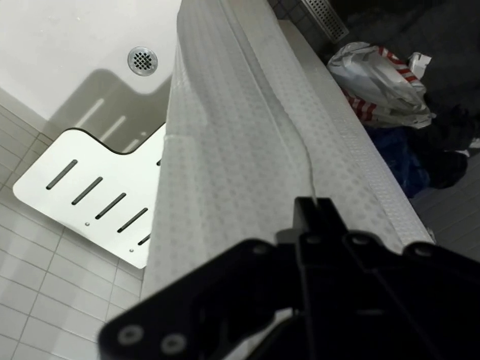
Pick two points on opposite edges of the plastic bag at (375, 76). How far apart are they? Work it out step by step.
Actual size ≈ 38.9 cm
Endpoints: (354, 42), (405, 125)
Size in pixels = √((405 - 354)² + (125 - 42)²) = 97 px
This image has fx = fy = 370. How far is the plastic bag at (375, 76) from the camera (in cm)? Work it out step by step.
Distance = focal length · actual size / size in pixels = 370 · 38.9 / 97 = 148.4 cm
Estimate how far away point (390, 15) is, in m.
1.448
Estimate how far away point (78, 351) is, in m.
1.090
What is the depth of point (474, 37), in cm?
154.6
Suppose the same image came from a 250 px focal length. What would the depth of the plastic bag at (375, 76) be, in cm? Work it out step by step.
Distance = focal length · actual size / size in pixels = 250 · 38.9 / 97 = 100.3 cm
